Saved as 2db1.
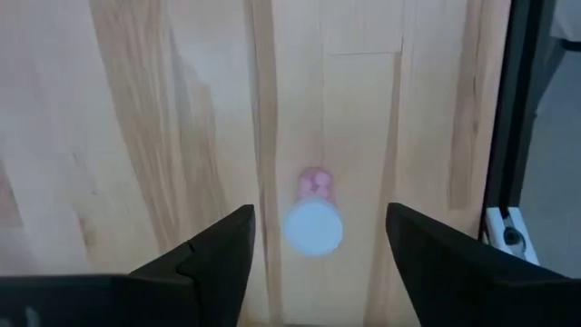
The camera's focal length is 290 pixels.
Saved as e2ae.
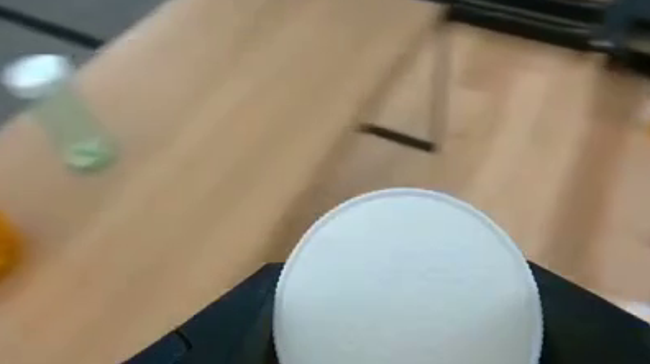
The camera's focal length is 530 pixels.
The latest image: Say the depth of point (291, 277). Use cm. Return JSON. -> {"estimate_cm": 9}
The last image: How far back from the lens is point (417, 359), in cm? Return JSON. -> {"estimate_cm": 8}
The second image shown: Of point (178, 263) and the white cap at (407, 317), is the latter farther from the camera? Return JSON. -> {"estimate": false}
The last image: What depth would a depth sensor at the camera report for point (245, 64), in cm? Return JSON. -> {"estimate_cm": 36}
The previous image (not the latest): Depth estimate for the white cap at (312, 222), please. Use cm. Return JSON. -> {"estimate_cm": 13}
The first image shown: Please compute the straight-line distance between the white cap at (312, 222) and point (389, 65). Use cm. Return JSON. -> {"estimate_cm": 10}
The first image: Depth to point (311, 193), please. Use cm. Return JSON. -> {"estimate_cm": 19}
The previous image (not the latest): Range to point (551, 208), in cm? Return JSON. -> {"estimate_cm": 18}
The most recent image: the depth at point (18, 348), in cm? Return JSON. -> {"estimate_cm": 23}
